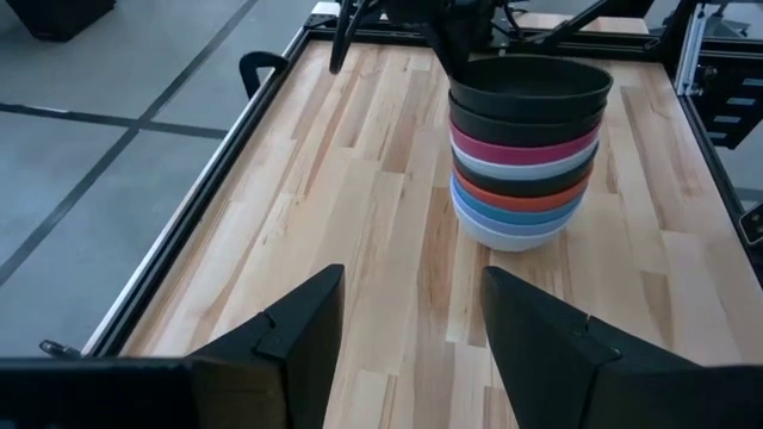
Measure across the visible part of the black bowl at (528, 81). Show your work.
Actual span ≈ 13.6 cm
Edges: (451, 88), (609, 88)
Span in the image = 609 - 451 = 158 px
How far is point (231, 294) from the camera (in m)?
0.48
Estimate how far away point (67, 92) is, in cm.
236.7
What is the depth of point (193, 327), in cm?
45.1
